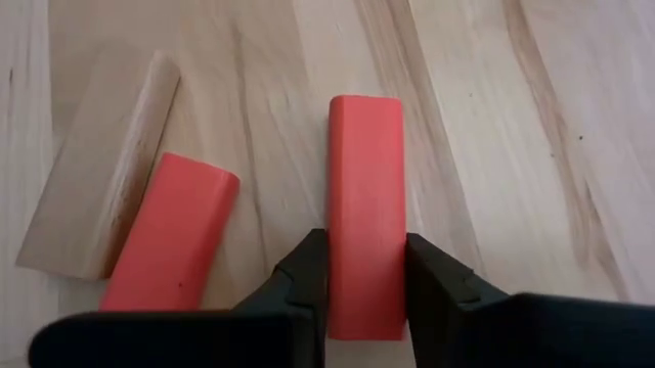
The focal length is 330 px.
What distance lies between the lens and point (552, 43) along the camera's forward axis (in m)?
0.127

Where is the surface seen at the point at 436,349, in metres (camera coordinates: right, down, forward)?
(0.024, 0.036, 0.072)

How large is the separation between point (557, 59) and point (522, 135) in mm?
35

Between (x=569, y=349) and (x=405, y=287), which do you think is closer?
(x=569, y=349)

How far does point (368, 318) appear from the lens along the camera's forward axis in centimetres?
8.6

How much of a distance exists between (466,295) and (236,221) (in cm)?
7.1

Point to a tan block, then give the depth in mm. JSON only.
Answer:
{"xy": [97, 168], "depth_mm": 97}

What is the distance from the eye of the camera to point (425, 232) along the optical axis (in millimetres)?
109

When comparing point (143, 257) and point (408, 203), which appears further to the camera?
point (408, 203)

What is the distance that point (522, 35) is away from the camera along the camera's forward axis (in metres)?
0.126

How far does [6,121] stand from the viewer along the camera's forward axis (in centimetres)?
10.8

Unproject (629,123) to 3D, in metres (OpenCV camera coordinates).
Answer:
(0.112, -0.023, 0.122)

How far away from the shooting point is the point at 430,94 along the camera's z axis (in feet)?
0.391

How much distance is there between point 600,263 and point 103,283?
0.161m

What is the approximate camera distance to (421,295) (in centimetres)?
7.9

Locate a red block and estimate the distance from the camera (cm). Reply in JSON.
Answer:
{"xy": [365, 194], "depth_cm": 9.2}

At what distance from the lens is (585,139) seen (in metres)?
0.120

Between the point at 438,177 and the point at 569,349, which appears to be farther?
the point at 438,177
